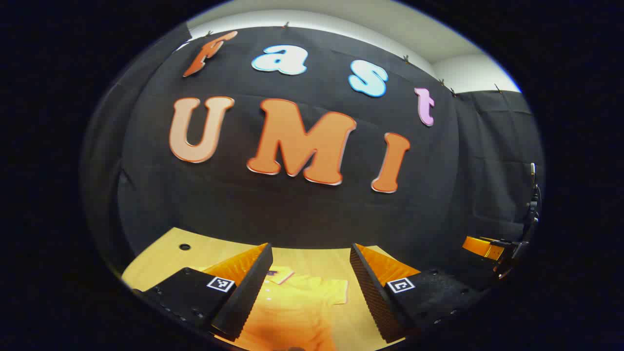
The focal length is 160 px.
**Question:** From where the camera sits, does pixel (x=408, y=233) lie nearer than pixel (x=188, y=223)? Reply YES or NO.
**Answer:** NO

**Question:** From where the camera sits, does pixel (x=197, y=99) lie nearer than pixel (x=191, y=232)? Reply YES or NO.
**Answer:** YES

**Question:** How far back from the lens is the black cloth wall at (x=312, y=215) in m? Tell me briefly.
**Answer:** The z-distance from the camera to the black cloth wall at (x=312, y=215) is 0.634 m.

